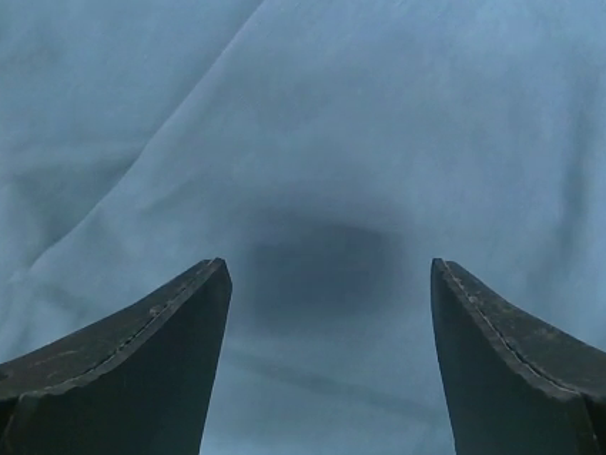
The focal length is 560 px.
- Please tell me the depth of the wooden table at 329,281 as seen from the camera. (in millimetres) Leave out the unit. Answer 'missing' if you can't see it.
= missing
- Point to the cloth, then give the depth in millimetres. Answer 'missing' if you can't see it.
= 362,103, 168 millimeters
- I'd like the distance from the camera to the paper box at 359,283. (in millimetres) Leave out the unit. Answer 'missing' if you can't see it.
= missing
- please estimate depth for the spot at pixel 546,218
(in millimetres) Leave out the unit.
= 171
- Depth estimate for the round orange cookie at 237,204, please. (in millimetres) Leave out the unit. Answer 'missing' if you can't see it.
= missing
